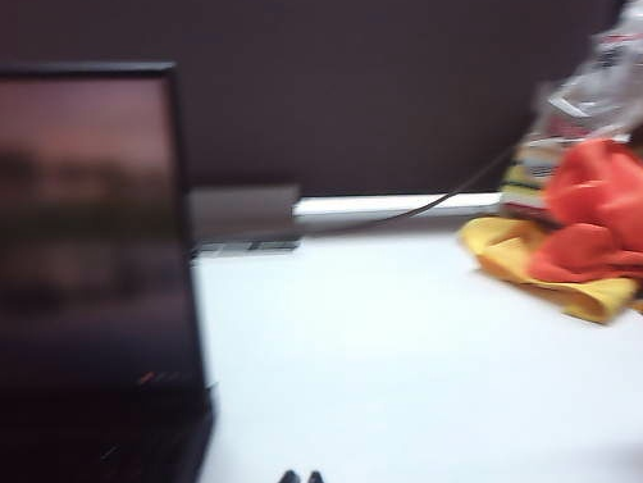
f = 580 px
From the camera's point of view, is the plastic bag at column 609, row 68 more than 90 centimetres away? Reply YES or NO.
NO
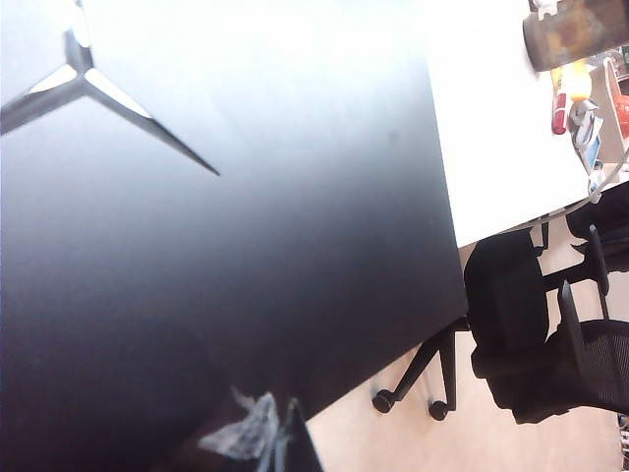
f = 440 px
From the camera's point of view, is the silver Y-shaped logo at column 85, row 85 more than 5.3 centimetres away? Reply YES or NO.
YES
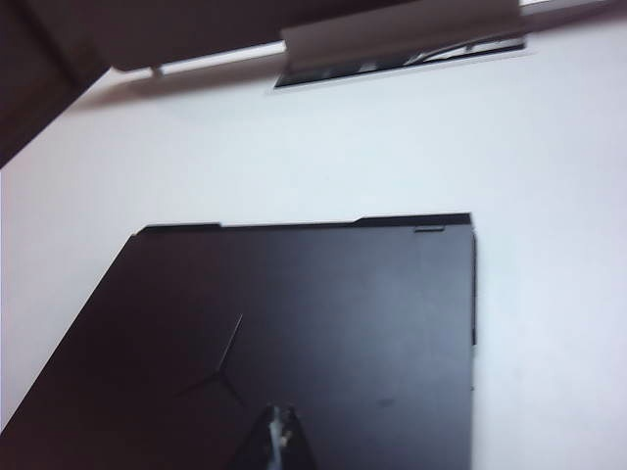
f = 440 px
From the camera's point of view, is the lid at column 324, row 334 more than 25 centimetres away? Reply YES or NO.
YES
